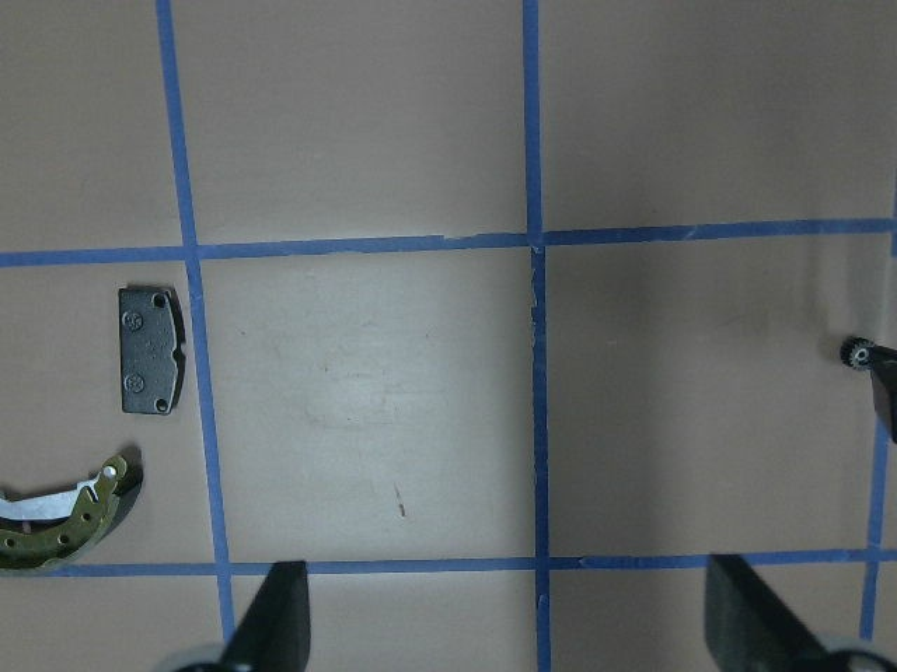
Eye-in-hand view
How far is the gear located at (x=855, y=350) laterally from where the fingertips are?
10.3 inches right to line up with the gear located at (x=855, y=350).

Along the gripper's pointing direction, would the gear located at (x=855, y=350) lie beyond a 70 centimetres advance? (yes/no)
No

